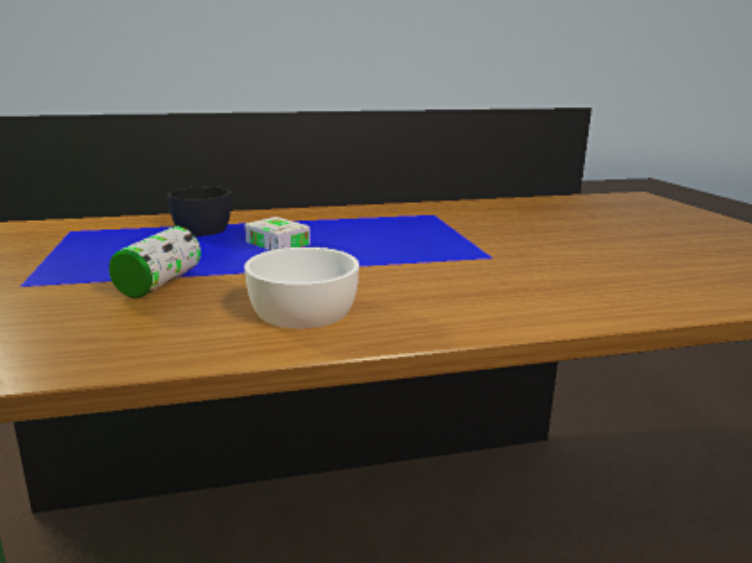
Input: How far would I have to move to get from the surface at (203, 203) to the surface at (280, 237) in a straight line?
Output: 17 centimetres
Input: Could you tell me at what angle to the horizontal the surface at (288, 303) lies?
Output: 83 deg
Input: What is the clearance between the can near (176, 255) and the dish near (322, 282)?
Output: 12 centimetres
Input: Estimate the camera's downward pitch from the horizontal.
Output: 21 deg
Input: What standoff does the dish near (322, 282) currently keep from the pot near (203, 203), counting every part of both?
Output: 29 centimetres
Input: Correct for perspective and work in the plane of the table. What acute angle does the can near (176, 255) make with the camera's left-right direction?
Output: 74 deg
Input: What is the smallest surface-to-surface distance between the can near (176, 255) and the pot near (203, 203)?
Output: 15 centimetres
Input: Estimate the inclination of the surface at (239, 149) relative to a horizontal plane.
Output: 90 deg
